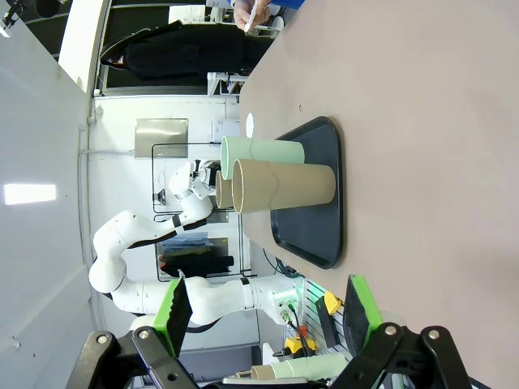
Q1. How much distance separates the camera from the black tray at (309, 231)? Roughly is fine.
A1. 565 mm.

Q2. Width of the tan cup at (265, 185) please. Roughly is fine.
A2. 67 mm.

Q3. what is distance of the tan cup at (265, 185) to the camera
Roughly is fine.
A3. 426 mm.

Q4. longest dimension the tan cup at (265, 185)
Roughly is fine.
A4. 171 mm.

